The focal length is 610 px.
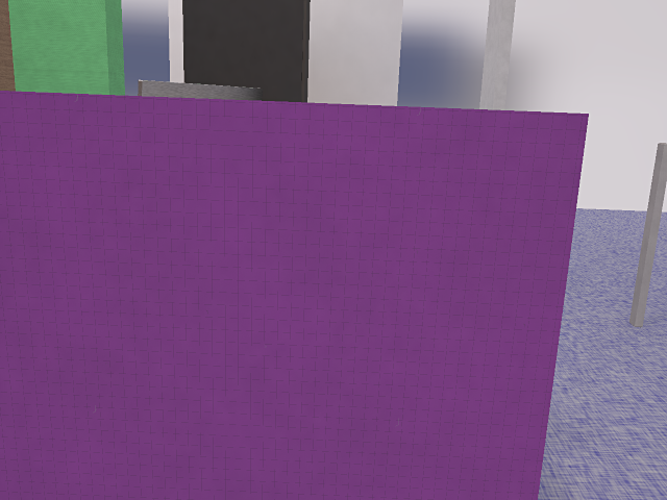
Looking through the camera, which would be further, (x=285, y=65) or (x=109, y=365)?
(x=285, y=65)

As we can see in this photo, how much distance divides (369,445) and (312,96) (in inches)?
58.31

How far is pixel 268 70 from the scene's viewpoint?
1.25 meters

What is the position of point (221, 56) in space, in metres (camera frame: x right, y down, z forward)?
(-0.257, -0.443, 1.398)

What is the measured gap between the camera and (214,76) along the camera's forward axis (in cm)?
143.8

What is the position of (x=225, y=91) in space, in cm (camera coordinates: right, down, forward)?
(-18.9, -27.8, 106.7)

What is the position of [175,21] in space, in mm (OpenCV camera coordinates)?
(-454, -659, 1755)

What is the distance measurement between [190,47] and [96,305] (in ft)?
4.08

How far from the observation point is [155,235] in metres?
0.41

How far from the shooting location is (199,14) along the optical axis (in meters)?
1.46

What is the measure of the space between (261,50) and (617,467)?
4.184 feet

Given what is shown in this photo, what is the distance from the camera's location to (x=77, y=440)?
447 mm

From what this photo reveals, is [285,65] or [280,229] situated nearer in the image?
[280,229]

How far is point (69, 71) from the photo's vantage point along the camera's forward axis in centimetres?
249.6

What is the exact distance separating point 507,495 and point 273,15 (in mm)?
1025

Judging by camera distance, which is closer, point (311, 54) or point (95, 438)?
point (95, 438)

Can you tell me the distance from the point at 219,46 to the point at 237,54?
0.288 feet

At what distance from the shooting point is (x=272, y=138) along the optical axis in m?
0.39

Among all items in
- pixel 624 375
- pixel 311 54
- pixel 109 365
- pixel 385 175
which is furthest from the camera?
pixel 624 375

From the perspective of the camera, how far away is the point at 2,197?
1.330 ft

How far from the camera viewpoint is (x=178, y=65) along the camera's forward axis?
5.849ft

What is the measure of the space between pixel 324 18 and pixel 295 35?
0.65m

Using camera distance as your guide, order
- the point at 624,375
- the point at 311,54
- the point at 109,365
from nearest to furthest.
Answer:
the point at 109,365 < the point at 311,54 < the point at 624,375
